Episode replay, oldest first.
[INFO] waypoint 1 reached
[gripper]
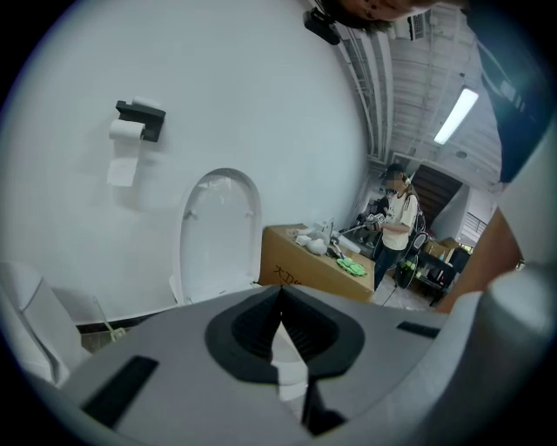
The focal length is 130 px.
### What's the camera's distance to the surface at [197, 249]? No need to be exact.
Around 41cm.

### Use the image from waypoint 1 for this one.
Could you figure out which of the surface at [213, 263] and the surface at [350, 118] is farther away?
The surface at [350, 118].

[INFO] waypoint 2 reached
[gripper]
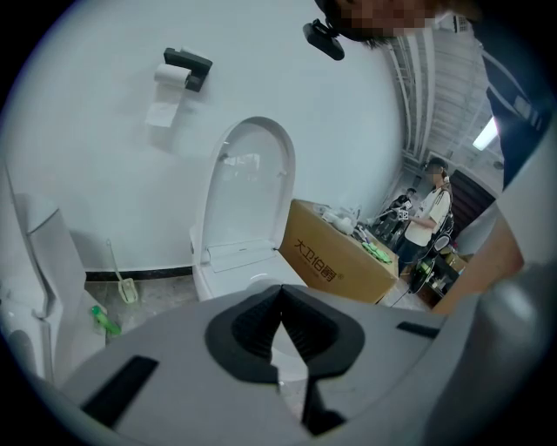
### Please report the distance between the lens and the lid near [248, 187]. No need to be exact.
Around 46cm.

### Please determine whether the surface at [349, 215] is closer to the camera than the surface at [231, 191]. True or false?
False.

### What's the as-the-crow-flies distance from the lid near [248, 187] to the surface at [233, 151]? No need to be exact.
Around 13cm.

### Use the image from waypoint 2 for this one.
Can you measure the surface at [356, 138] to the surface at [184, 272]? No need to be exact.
Around 173cm.

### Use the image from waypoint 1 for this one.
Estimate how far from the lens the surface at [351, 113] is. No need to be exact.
Around 129cm.

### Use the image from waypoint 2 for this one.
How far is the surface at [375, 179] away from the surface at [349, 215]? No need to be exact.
Around 152cm.

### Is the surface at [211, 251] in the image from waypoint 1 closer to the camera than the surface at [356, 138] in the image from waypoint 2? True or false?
True.

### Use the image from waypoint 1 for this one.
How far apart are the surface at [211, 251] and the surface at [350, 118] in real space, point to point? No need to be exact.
Around 204cm.

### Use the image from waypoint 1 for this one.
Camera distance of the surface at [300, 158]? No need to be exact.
Around 95cm.

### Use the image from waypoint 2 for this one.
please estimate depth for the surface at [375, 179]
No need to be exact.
Around 178cm.

